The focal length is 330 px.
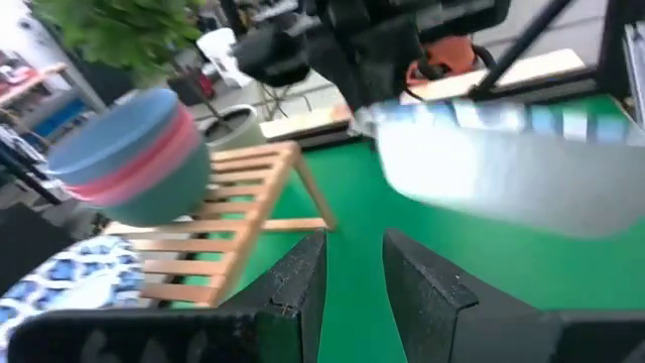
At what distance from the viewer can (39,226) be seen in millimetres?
2015

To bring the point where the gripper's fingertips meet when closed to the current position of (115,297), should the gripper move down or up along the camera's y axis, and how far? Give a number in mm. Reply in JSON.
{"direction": "down", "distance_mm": 75}

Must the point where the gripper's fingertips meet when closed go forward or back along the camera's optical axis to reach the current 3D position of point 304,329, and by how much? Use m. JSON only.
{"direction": "back", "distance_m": 0.045}

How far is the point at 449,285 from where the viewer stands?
67 millimetres

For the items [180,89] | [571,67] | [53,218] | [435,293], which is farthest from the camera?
[180,89]

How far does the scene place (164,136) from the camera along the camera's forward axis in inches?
12.74

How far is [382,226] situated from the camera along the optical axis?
1.616 feet

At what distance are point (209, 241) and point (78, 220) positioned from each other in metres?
3.074

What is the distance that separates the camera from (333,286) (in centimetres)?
44.7

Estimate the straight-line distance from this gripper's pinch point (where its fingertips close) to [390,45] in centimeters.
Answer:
15.3

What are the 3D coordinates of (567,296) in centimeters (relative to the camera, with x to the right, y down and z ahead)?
(25.2, 11.7, 33.6)

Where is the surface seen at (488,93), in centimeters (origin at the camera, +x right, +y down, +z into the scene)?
(30.3, -17.0, 60.2)

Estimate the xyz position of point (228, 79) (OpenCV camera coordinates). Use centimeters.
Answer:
(-110.8, -120.7, 372.1)

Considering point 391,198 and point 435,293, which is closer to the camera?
point 435,293

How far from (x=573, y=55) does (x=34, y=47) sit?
553.9 cm

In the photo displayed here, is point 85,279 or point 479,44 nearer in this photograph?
point 85,279

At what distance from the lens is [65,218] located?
2681 mm

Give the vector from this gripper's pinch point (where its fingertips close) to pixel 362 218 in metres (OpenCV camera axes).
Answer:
(0.049, 0.034, 0.410)

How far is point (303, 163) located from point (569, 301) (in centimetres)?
34.1

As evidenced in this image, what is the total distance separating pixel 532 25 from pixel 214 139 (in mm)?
584

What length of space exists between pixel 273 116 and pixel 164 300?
8.819 feet

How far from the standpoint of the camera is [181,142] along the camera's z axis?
0.340m

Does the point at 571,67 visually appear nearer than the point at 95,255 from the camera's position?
No

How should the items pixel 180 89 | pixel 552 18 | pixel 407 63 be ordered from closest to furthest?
pixel 407 63 → pixel 552 18 → pixel 180 89

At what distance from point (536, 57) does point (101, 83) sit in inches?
211.13

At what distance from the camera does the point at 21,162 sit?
2.682m

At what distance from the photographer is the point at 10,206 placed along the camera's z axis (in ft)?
6.214
